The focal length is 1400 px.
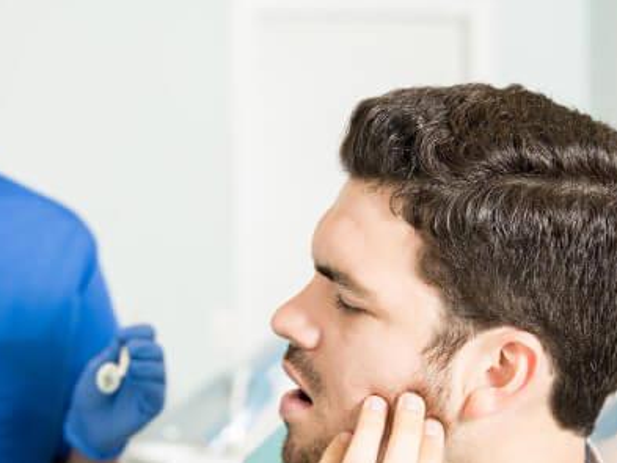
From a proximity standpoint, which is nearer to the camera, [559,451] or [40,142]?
[559,451]

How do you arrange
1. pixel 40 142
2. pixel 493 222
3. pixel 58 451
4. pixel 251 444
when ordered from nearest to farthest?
pixel 493 222, pixel 58 451, pixel 251 444, pixel 40 142

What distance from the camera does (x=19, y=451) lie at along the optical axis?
141 cm

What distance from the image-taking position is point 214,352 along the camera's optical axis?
4387 millimetres

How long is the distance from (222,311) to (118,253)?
14.6 inches

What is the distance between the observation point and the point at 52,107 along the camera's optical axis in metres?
4.29

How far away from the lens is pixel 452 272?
1011 millimetres

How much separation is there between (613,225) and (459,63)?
12.3ft

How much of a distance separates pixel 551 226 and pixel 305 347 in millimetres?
201

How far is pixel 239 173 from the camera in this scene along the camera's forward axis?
4.43 metres

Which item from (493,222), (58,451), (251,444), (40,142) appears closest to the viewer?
(493,222)

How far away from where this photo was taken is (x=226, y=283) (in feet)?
14.5

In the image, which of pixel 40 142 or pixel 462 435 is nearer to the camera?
pixel 462 435

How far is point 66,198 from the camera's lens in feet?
14.1

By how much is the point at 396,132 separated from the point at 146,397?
0.42 m

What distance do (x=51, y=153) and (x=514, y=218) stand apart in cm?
342

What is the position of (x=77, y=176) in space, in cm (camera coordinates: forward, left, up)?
(431, 71, 17)

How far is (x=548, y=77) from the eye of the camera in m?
4.70

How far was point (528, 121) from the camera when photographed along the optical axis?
1.03 meters

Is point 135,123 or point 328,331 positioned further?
point 135,123

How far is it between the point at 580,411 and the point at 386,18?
145 inches

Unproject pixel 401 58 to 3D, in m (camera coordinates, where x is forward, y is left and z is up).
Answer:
(4.68, -0.31, 0.57)

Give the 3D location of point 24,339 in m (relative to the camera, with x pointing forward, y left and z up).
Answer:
(1.43, 0.29, -0.11)
